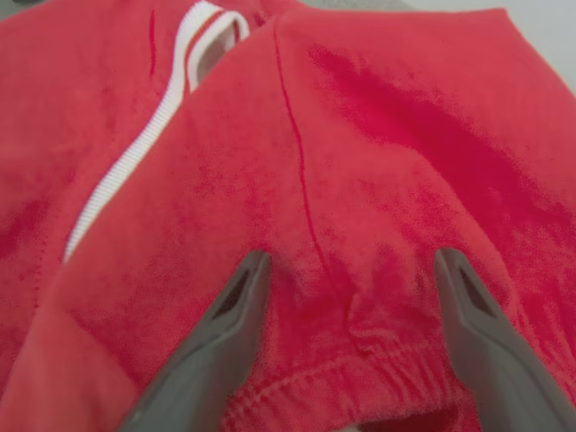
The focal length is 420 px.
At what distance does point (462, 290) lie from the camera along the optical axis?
8.9 centimetres

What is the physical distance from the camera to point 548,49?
1.175 ft

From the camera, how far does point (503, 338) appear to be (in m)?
0.076

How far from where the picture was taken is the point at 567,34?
0.341m

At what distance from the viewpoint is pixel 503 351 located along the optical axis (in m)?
0.073

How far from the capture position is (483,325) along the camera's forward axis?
0.080 m
